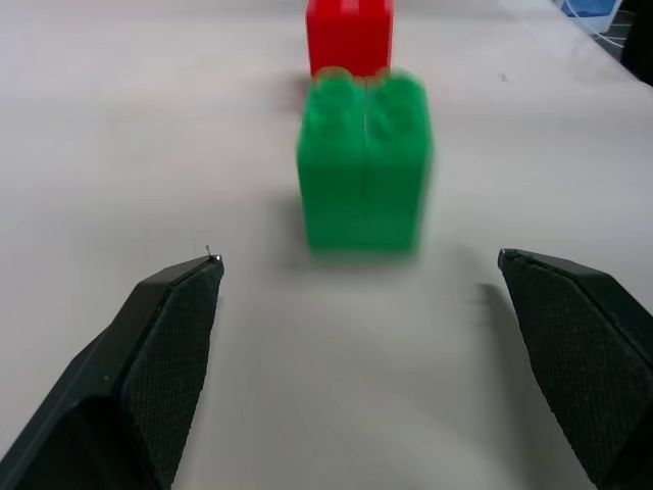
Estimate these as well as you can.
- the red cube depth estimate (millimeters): 142
